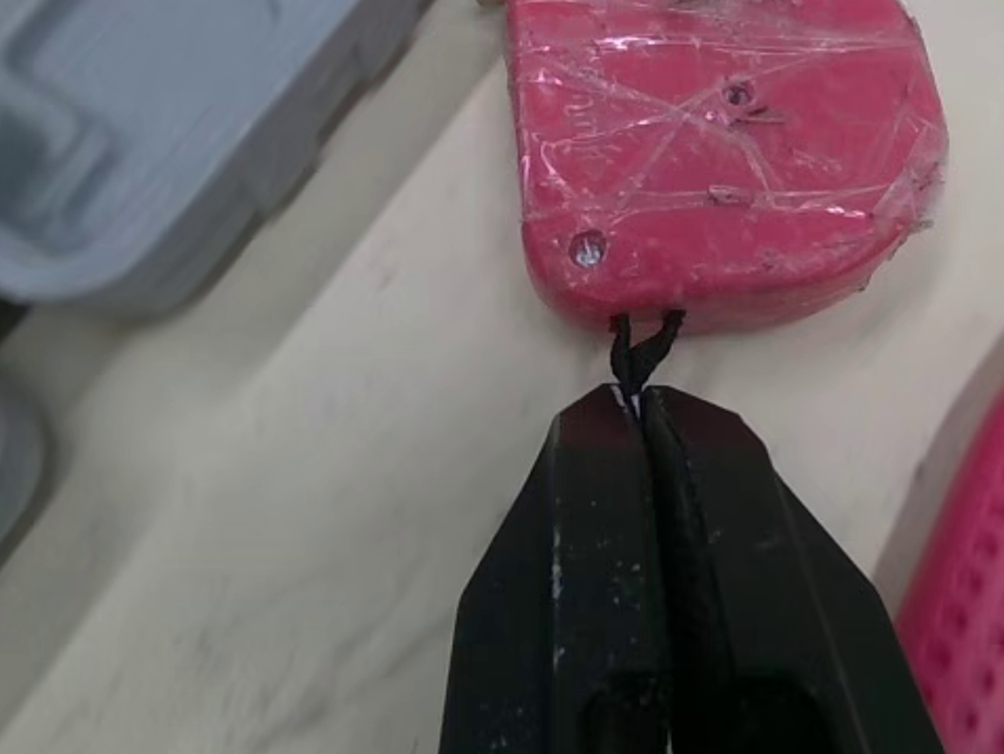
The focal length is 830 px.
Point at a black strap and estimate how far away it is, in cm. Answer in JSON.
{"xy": [636, 363], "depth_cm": 10.3}
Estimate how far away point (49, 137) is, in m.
0.108
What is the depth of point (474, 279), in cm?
11.2
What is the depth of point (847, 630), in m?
0.060
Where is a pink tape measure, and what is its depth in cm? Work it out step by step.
Pixel: (729, 108)
Opposite edges: (516, 136), (943, 121)
Size in the image = sqrt((943 - 516)^2 + (136 - 121)^2) = 427 px
Physical size ≈ 5.5 cm
Depth = focal length * physical size / size in the image = 830 * 5.5 / 427 = 10.7 cm
